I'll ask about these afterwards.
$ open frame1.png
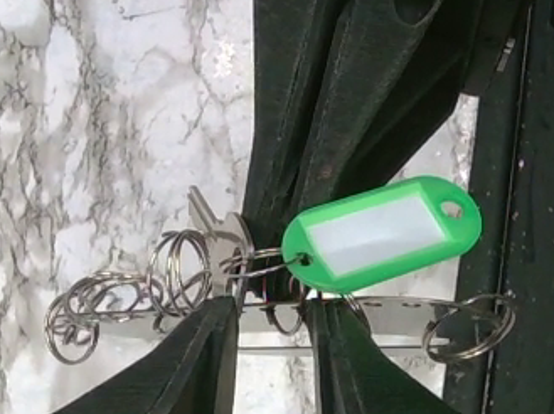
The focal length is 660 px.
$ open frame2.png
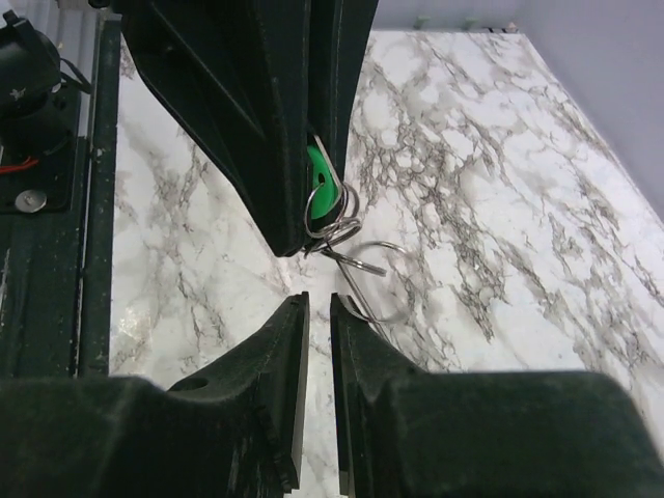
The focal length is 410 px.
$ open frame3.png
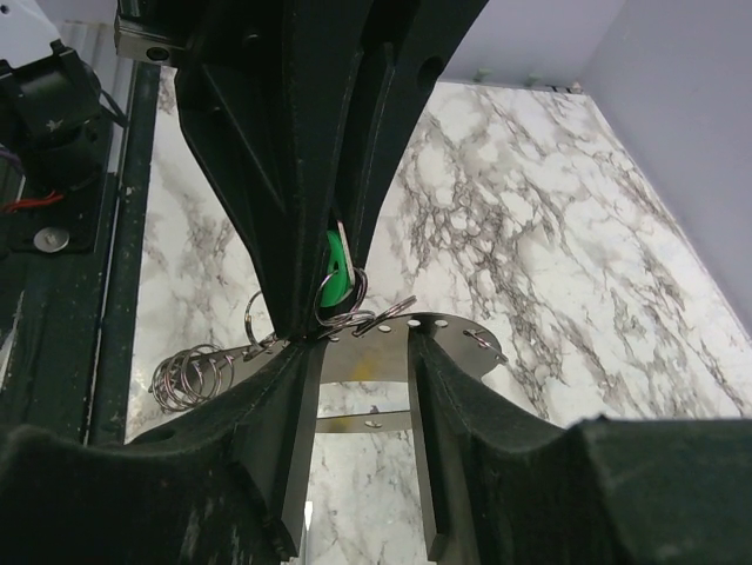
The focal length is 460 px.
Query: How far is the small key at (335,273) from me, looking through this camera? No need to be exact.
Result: Around 13 centimetres.
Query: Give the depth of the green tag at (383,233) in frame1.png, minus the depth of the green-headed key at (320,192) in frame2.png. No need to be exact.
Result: 2 centimetres.
